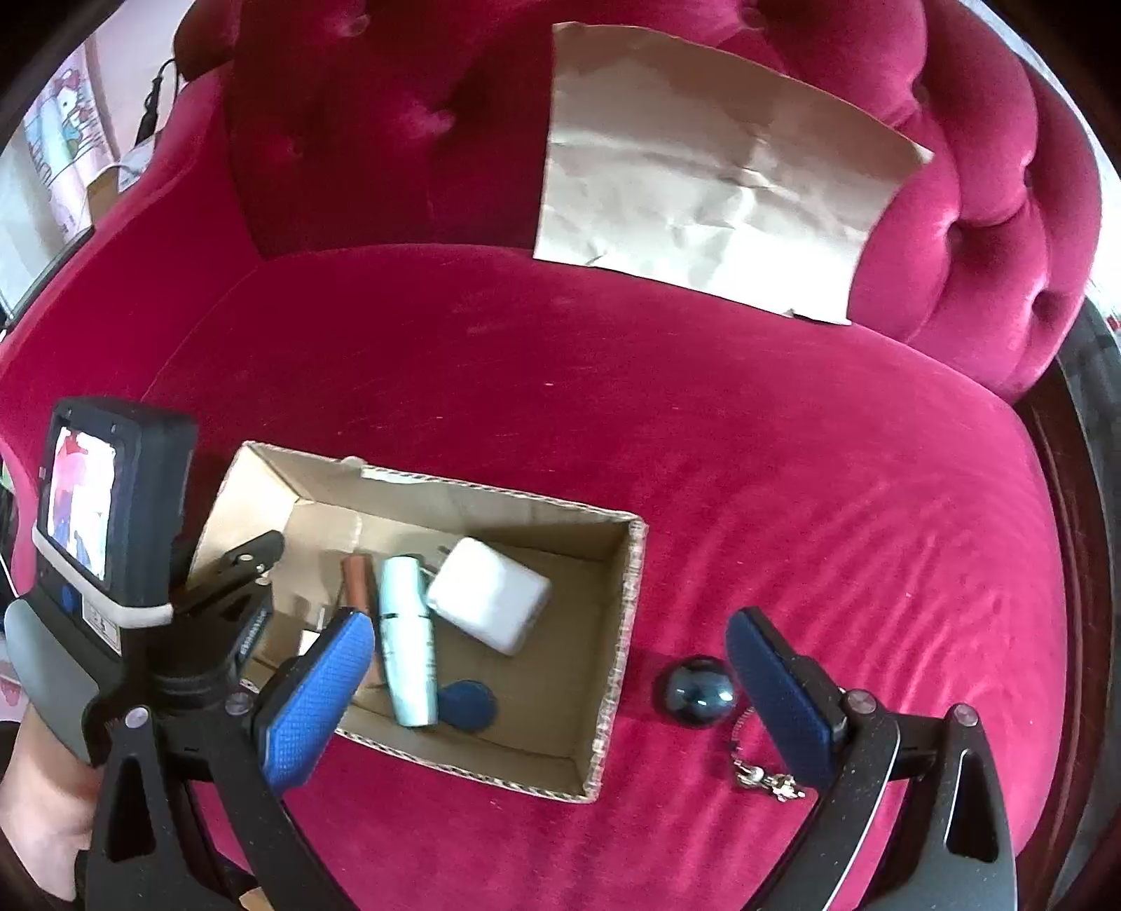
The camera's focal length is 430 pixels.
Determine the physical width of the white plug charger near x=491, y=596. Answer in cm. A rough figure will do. That'd be about 5 centimeters.
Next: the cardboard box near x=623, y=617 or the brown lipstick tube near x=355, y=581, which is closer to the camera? The nearer one is the cardboard box.
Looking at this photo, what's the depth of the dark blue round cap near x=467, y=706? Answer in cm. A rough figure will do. Close to 19 centimeters.
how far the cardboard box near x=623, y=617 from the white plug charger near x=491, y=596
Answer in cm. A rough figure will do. Around 7 centimeters, point to point.
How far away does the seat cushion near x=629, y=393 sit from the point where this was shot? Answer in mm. About 290 millimeters.
